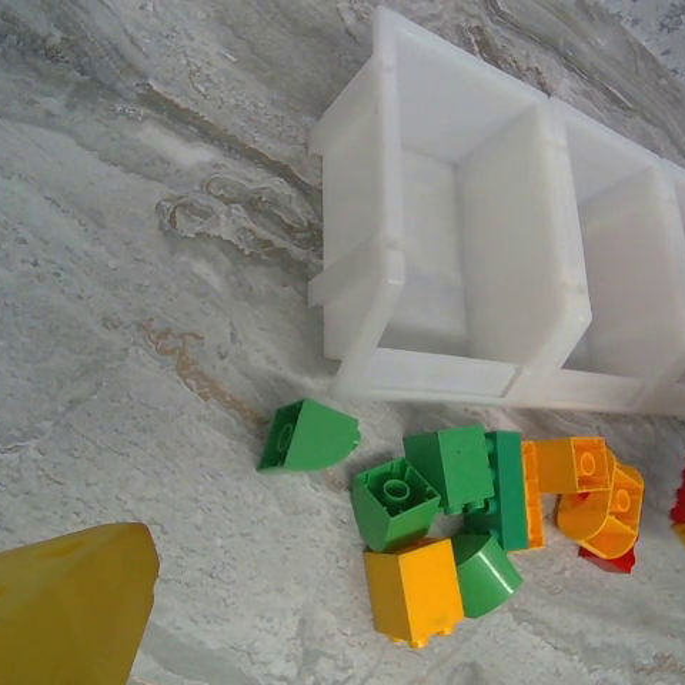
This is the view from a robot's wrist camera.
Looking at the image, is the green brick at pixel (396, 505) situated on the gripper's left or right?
From what I can see, left.
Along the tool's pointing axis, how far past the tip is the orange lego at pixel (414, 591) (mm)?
Still 112mm.
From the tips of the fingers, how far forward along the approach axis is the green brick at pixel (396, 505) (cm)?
Still 13.9cm.
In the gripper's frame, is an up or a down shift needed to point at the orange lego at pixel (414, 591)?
Move the gripper down.
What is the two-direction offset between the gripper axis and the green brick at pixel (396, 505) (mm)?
It's 16mm left and 114mm down.
